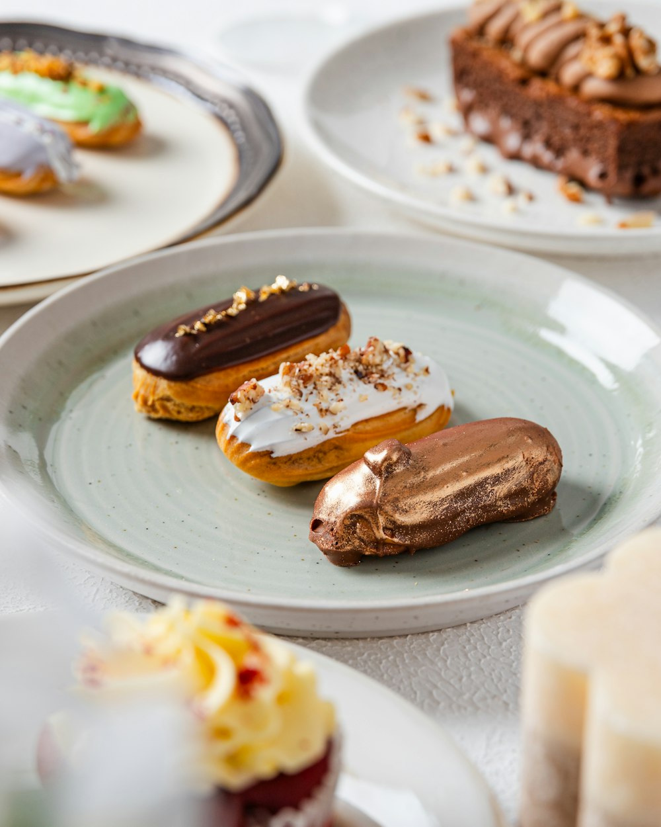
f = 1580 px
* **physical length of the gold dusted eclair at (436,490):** 9 cm.
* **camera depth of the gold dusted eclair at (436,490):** 56 cm.
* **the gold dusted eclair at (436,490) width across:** 4 cm.
